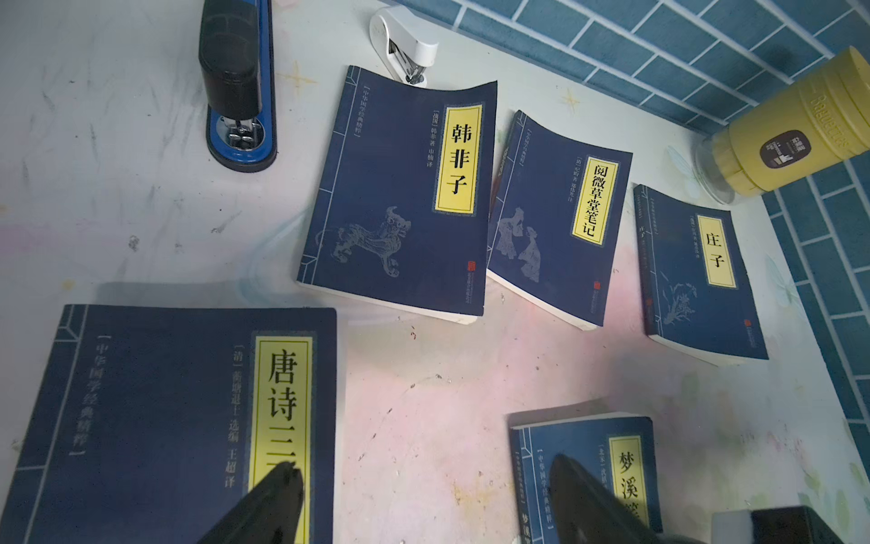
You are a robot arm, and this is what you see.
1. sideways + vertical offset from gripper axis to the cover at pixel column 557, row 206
The alignment correction needed for the cover at pixel column 557, row 206 in the gripper's frame is 12.9 centimeters to the right and 2.2 centimeters up.
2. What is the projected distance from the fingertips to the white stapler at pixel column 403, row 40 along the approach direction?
The fingertips would draw even with the white stapler at pixel column 403, row 40 after a forward move of 24.6 centimeters.
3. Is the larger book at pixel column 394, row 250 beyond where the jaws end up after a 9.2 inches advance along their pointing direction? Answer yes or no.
No
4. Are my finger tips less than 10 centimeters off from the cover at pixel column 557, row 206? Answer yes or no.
No
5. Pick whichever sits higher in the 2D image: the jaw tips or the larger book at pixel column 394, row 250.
In the 2D image, the larger book at pixel column 394, row 250 appears higher than the jaw tips.
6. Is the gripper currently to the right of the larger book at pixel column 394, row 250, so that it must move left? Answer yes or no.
Yes
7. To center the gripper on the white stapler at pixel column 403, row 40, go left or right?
Aligning the TCP with the white stapler at pixel column 403, row 40 requires a shift to the left.
